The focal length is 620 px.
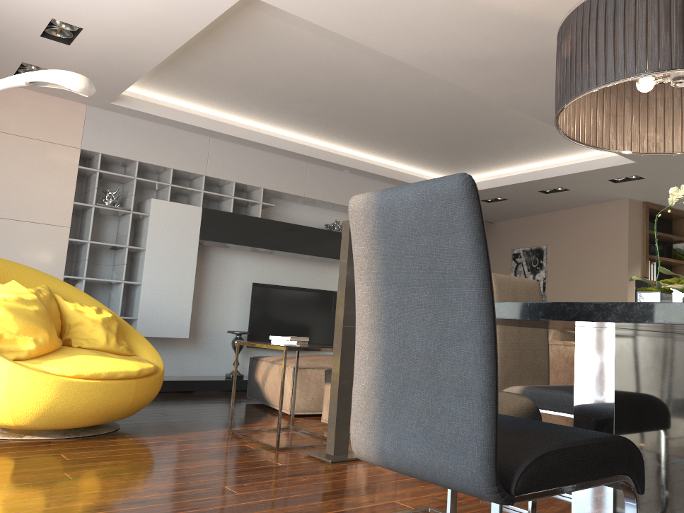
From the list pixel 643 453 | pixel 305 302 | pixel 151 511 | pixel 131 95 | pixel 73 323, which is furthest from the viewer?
pixel 305 302

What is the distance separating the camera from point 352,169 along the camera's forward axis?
23.7 feet

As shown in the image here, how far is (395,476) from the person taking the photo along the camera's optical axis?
2.94 meters

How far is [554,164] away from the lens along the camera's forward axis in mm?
6918

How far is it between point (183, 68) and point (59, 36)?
1001 mm

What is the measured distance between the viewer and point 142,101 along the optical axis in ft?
19.1

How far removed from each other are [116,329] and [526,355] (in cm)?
279

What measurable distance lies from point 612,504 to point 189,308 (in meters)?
5.17

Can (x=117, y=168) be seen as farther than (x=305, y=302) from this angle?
No

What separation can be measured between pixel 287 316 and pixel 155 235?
1.76m

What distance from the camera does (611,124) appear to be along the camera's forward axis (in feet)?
6.67

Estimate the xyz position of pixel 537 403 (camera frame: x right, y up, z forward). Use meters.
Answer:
(0.77, -0.58, 2.39)

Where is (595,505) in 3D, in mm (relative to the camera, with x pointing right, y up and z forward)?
(638, -630, 1521)

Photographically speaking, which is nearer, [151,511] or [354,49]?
[151,511]

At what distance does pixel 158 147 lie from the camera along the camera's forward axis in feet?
20.0

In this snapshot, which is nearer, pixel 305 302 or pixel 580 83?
pixel 580 83

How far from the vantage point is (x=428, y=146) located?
264 inches

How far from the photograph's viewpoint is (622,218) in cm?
749

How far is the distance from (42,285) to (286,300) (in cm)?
309

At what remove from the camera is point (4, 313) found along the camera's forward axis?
3.46m

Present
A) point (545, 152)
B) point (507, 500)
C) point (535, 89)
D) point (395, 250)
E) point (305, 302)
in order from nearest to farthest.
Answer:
point (507, 500), point (395, 250), point (535, 89), point (545, 152), point (305, 302)

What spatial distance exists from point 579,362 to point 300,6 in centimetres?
279

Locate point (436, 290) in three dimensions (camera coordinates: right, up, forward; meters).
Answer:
(0.17, -0.06, 1.14)
